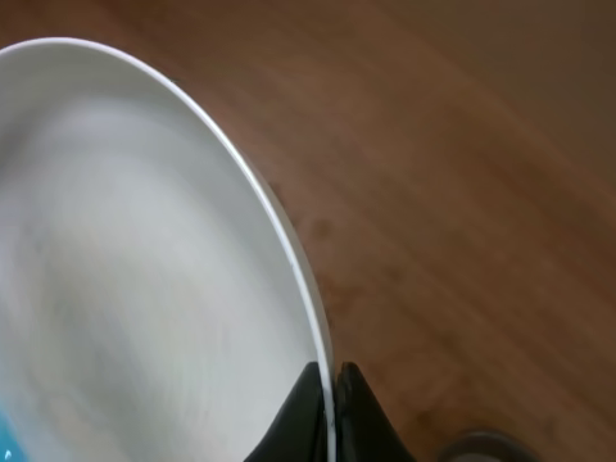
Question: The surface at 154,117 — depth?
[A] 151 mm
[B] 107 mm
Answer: B

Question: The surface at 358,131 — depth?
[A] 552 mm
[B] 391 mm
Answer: B

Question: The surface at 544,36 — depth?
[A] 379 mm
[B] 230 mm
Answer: A

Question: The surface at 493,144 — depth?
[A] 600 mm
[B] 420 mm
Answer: B

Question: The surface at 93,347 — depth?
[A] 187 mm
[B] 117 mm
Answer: B

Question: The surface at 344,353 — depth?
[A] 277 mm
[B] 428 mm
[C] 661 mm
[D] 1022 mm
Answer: A

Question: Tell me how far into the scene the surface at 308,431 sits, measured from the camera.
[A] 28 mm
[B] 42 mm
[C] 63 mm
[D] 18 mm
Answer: C

